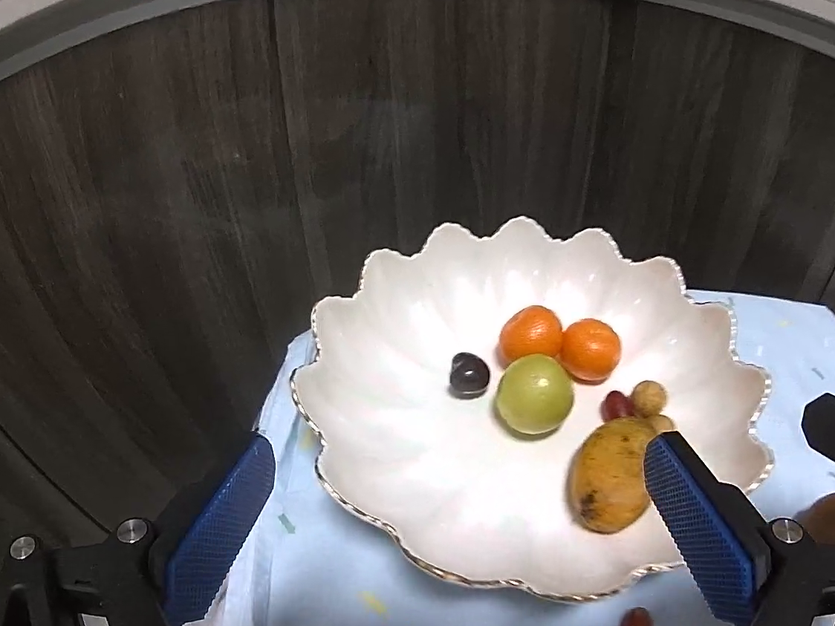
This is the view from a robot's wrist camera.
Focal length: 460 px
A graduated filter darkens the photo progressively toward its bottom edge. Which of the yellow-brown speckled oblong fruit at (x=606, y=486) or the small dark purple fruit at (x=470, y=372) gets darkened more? the yellow-brown speckled oblong fruit
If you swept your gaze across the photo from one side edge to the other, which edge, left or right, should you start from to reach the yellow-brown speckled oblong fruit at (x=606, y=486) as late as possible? left
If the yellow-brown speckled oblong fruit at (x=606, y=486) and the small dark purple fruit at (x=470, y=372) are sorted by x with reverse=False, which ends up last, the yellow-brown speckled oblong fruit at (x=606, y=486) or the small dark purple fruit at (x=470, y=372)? the yellow-brown speckled oblong fruit
